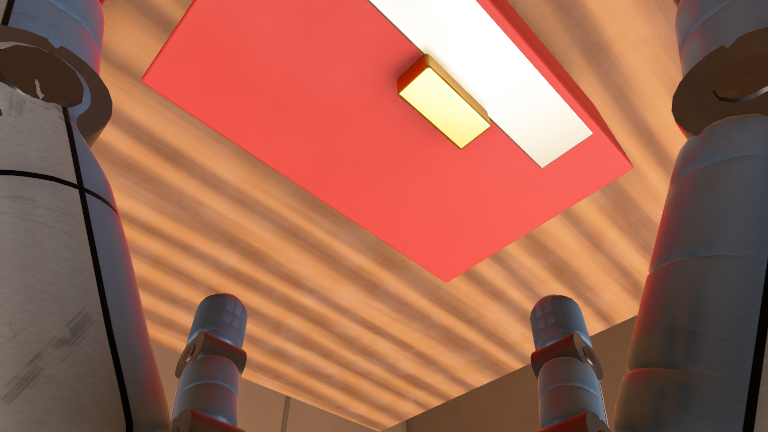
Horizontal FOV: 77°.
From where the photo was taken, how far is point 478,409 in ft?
6.441

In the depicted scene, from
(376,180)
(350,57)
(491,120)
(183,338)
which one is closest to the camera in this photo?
(350,57)

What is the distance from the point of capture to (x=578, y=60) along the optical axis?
0.361 m

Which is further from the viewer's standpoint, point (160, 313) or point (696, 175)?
point (160, 313)

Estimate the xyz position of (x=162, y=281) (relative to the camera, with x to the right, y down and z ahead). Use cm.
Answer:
(-24.4, 7.2, 53.2)

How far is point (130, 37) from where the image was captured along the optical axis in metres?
0.345

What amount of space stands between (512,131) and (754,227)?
229mm

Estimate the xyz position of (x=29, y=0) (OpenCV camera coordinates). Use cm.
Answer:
(-4.9, -3.0, 6.6)

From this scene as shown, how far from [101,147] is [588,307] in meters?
0.537

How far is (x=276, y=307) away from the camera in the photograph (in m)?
0.567

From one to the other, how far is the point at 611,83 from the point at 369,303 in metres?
0.340

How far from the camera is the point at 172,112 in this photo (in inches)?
15.25

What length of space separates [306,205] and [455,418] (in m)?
1.827

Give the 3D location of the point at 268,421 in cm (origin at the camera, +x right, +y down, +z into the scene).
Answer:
(-41.3, 73.5, 172.3)

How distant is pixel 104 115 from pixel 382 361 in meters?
0.626

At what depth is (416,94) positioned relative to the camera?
0.238 m

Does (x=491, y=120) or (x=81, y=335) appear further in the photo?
(x=491, y=120)

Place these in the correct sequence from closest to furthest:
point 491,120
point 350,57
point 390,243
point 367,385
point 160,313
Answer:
point 350,57, point 491,120, point 390,243, point 160,313, point 367,385

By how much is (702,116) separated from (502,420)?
6.594ft

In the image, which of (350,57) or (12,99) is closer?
(12,99)

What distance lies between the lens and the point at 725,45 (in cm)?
6.4

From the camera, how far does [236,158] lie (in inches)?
16.50

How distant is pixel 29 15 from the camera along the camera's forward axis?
0.213 feet
